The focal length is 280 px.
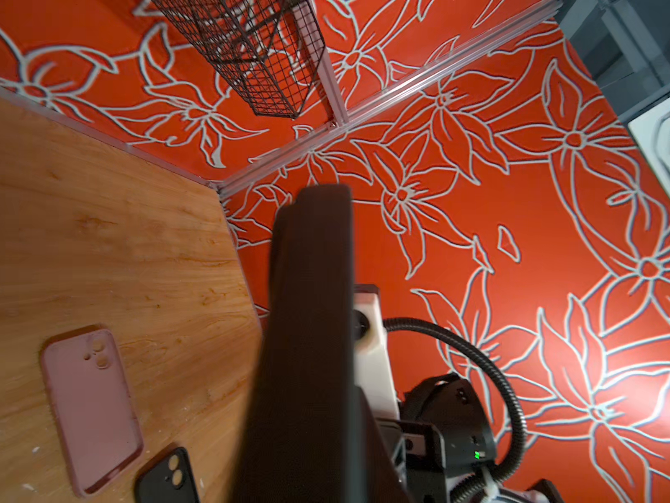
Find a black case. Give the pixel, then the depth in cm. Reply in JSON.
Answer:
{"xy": [168, 475], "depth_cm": 35.7}

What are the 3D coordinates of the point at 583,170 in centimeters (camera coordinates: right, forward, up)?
(55.3, 65.4, 17.0)

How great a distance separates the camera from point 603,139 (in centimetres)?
64.9

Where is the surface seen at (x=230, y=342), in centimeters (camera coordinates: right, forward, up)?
(-21.7, 57.7, -17.4)

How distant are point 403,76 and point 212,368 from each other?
2.464 feet

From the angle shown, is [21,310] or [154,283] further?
[154,283]

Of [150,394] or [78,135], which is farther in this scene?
[78,135]

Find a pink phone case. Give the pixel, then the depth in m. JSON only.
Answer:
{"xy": [92, 405], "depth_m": 0.305}

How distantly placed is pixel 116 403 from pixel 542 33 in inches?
41.73

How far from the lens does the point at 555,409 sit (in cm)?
65.3

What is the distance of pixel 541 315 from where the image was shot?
0.662 metres

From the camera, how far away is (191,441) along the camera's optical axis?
0.409 m

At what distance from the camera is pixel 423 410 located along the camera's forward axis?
9.32 inches

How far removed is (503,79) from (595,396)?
2.277 feet

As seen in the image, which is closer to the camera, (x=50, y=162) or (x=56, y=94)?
(x=50, y=162)

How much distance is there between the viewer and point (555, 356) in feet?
2.147

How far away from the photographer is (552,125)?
670mm

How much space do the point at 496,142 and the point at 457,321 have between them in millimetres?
412

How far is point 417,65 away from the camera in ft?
2.255
